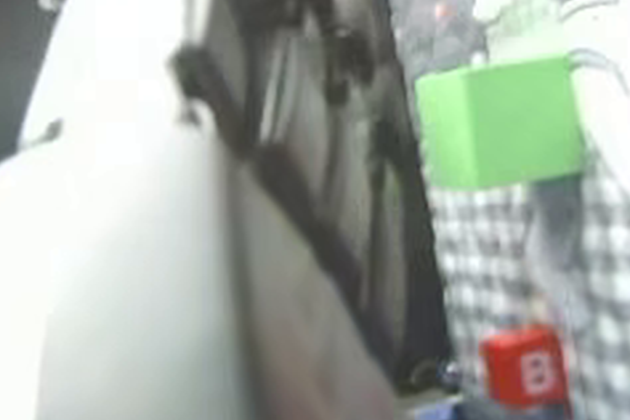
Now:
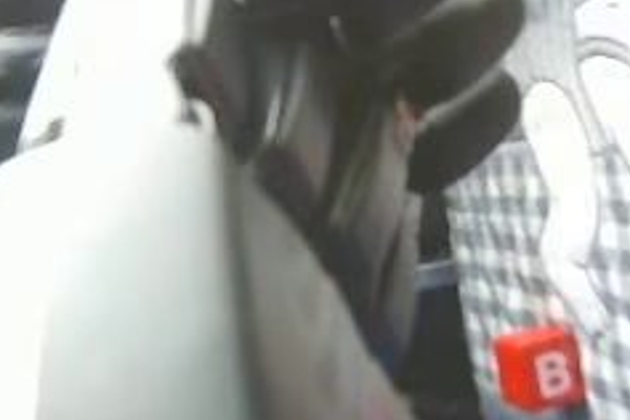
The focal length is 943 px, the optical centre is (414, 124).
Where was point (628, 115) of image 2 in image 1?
[609, 122]
